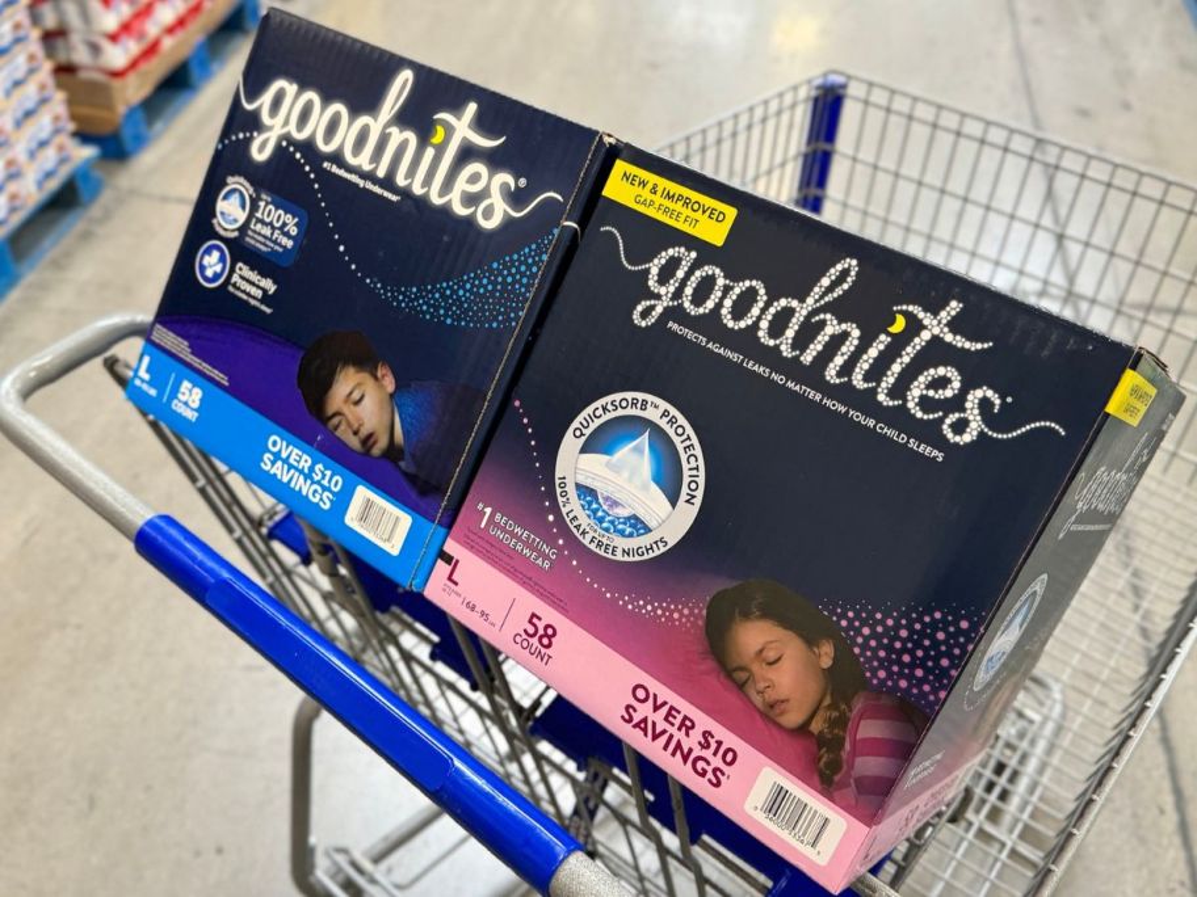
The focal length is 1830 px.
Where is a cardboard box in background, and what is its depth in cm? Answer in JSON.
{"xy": [373, 270], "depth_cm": 128.6}
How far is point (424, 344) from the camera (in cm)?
126.0
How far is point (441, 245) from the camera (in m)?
1.262
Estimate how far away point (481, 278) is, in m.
1.243
